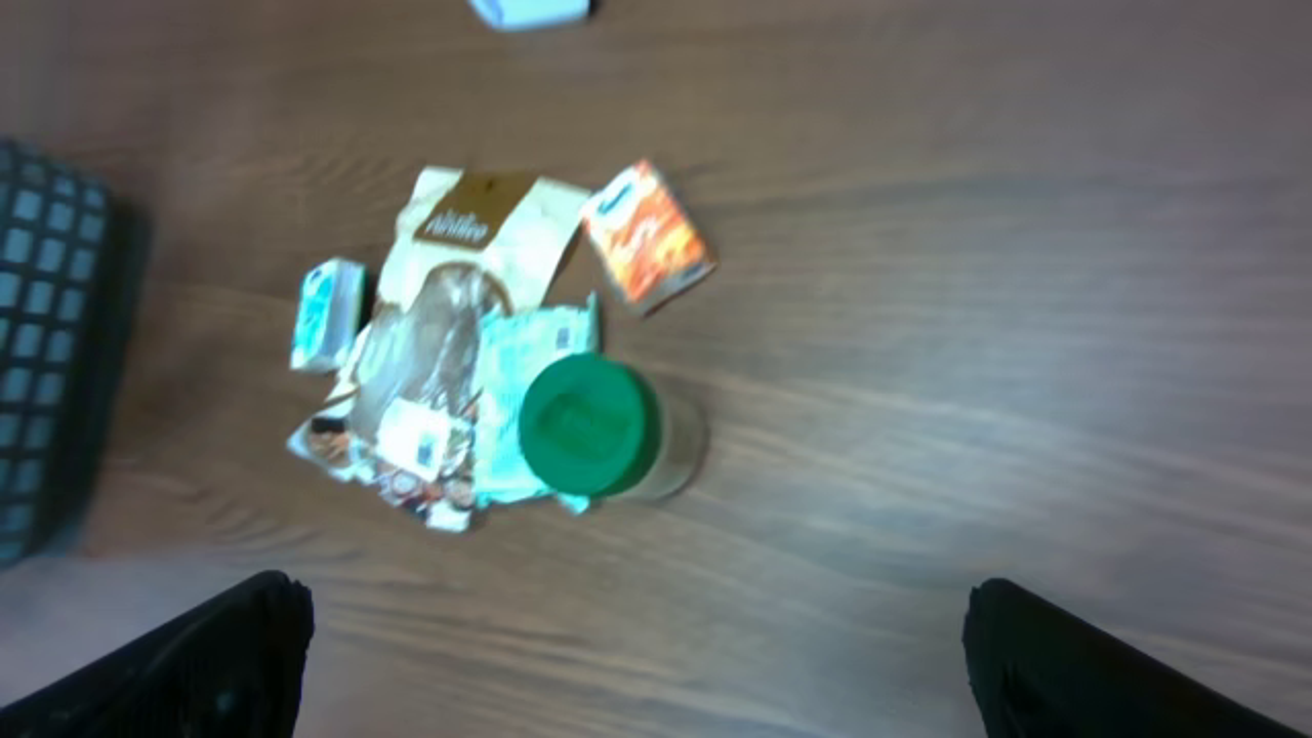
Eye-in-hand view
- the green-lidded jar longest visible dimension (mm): 96
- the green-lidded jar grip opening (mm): 59
